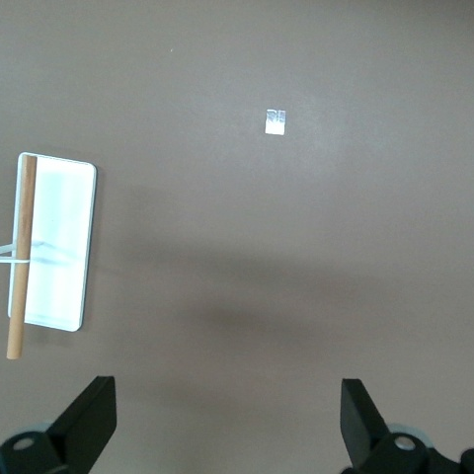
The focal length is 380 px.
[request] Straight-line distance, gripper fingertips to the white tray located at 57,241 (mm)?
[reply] approx 447 mm
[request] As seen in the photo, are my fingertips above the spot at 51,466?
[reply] yes
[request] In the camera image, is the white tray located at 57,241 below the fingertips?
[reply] no
